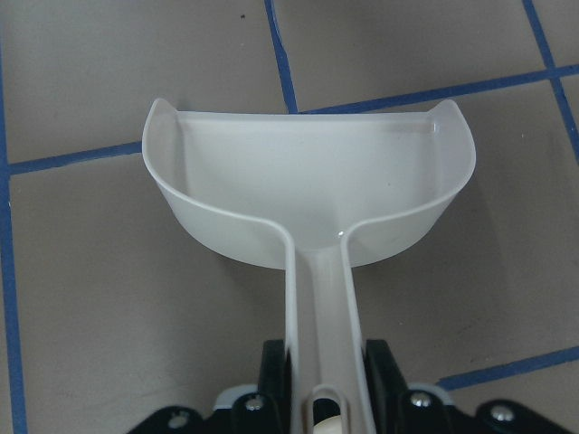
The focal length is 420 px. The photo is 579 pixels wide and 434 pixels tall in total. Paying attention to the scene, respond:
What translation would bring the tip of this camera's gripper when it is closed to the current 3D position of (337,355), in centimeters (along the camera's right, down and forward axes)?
(0.5, -0.5, 0.1)

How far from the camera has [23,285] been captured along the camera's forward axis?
32.6cm

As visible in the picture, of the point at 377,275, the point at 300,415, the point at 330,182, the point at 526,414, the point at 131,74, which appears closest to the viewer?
the point at 526,414

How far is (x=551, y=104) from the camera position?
373mm

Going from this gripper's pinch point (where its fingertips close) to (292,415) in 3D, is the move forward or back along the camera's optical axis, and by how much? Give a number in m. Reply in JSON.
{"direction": "back", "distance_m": 0.030}

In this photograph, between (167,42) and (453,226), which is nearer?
(453,226)

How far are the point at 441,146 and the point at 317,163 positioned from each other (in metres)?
0.090

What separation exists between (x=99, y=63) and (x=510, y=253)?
1.257ft

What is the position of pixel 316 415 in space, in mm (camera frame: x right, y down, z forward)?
(8, 69, 146)

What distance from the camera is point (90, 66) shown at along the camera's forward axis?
36.3 cm

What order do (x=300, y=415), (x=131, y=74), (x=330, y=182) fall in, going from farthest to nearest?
1. (x=131, y=74)
2. (x=330, y=182)
3. (x=300, y=415)

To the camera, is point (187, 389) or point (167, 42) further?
point (167, 42)

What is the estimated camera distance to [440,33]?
1.254 feet

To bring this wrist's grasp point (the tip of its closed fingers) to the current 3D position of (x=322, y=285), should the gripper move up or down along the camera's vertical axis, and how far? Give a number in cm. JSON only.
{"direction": "up", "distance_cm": 2.8}

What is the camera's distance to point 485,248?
1.130 ft

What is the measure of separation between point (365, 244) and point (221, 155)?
151 mm

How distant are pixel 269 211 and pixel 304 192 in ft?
0.097

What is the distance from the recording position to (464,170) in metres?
0.261

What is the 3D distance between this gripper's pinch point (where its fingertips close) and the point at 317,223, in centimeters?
14.9

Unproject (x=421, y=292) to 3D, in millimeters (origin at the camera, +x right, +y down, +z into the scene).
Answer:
(103, 59, 335)

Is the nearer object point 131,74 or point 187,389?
point 187,389

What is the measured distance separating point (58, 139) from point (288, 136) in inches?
7.66

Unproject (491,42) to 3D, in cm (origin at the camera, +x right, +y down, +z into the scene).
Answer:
(18.2, -16.1, 38.2)

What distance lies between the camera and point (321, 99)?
14.36 inches

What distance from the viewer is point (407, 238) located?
0.224m

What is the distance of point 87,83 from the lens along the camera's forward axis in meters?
0.359

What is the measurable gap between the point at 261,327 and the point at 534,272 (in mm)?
225
